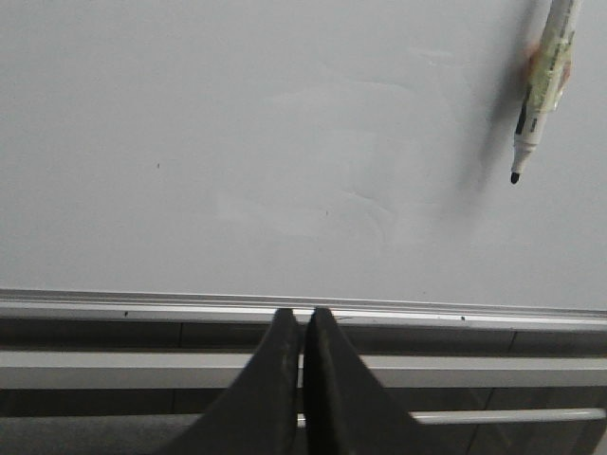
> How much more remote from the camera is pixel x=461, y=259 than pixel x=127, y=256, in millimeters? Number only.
46
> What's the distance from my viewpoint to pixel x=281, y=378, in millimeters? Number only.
80
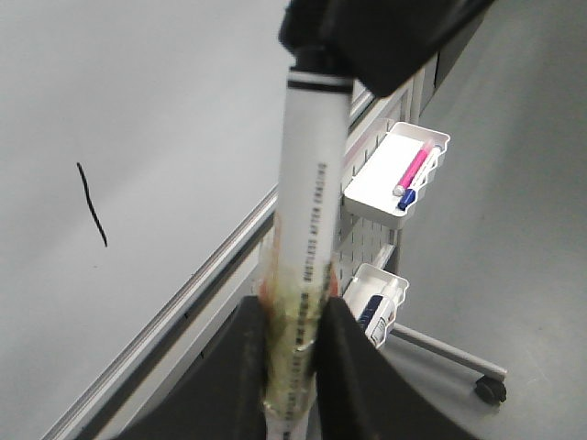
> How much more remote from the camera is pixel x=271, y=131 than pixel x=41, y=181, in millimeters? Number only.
172
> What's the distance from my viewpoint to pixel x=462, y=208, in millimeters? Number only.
1590
